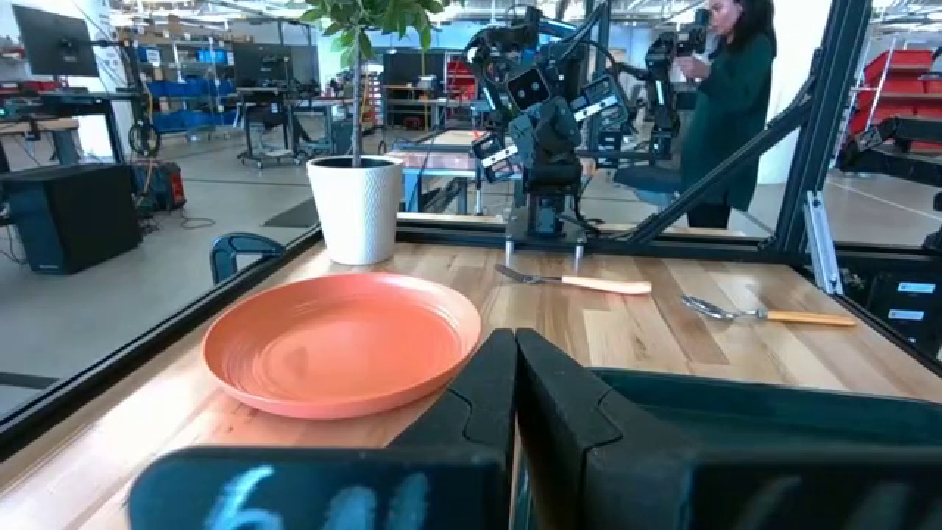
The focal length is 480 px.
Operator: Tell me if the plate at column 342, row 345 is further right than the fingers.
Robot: No
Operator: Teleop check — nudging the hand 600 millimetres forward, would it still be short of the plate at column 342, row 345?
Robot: No
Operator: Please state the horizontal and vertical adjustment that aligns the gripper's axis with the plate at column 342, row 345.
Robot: 144 millimetres left and 179 millimetres down
